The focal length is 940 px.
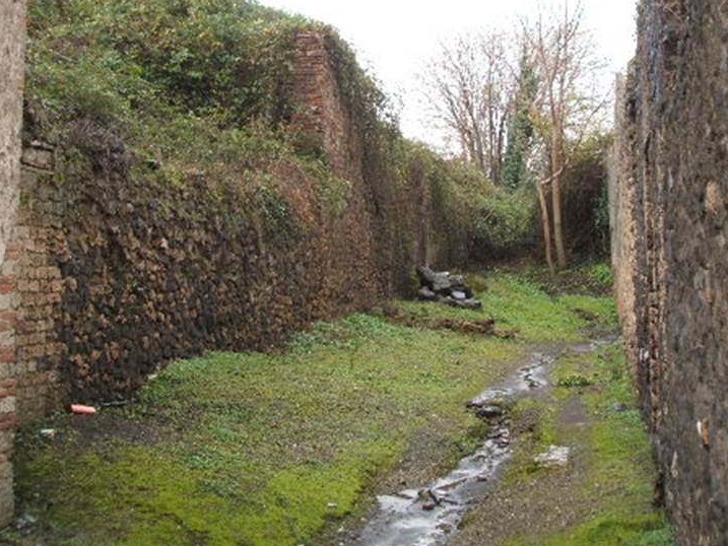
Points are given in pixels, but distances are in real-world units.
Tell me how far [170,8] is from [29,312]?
10.8 metres

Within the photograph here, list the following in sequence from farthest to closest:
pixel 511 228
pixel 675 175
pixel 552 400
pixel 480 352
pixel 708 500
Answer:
pixel 511 228 → pixel 480 352 → pixel 552 400 → pixel 675 175 → pixel 708 500

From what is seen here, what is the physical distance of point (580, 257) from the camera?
28746 mm

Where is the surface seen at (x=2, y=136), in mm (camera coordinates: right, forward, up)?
(-2164, 5586, 818)

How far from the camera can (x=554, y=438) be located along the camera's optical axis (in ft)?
28.6

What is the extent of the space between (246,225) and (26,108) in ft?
17.1

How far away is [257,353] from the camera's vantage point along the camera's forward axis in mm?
12196

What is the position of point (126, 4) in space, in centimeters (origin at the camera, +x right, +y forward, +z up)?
(-429, 1679, 485)

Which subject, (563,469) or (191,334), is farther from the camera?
(191,334)

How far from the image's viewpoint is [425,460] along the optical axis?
8.34m

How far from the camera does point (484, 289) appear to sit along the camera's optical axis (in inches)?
917

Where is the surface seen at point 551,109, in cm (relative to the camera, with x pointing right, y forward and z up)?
(561, 2801, 490)

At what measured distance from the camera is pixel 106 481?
6.33m

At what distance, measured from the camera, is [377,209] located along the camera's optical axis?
66.2ft

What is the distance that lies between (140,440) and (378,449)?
2.08m

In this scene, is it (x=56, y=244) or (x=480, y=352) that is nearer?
(x=56, y=244)

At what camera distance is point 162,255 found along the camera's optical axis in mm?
10166

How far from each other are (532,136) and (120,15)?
19.0 metres

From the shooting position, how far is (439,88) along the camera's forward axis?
39.0m

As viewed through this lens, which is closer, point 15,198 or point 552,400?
point 15,198

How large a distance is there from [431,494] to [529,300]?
16399mm

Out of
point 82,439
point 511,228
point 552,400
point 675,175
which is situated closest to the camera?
point 675,175

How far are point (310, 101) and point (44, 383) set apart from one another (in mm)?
9996
